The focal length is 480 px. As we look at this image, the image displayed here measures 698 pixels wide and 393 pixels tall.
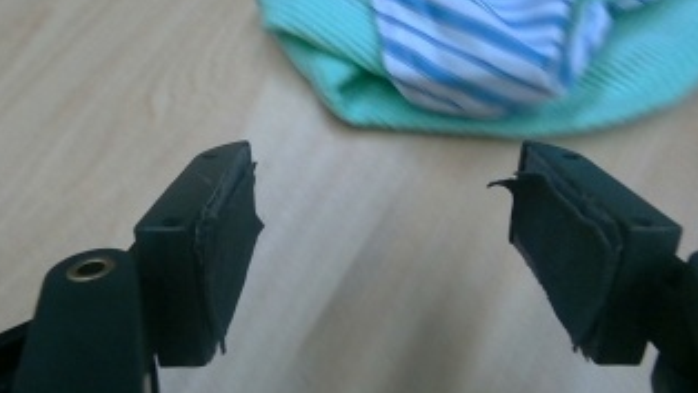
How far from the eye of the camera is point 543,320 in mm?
126

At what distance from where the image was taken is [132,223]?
149mm

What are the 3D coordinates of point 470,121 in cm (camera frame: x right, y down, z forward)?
(3.8, -2.4, 15.1)

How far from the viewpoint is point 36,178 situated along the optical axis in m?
0.16

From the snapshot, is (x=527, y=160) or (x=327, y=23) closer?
(x=527, y=160)

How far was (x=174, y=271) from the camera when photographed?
2.93 inches

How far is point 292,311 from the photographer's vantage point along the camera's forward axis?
132mm

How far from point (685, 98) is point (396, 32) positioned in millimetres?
96

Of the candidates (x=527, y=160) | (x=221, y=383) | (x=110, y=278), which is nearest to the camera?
(x=110, y=278)

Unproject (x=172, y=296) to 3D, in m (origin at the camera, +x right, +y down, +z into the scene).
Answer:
(-0.028, 0.016, 0.076)

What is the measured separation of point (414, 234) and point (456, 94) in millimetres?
43

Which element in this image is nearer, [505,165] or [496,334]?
[496,334]

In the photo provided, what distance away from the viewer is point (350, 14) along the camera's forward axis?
154 millimetres

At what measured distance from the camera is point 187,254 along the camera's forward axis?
0.241 feet

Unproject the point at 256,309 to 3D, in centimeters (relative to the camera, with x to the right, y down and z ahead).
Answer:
(-2.5, 3.1, 13.3)

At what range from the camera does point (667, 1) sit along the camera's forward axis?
0.531 feet

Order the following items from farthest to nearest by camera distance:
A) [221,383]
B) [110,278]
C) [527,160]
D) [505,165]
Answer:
[505,165], [221,383], [527,160], [110,278]

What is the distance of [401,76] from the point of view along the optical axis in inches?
5.69

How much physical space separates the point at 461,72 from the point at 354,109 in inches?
1.41

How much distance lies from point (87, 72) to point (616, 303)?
7.31 inches

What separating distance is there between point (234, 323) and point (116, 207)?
5.6 centimetres

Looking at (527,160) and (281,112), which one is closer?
(527,160)

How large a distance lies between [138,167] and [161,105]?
25mm
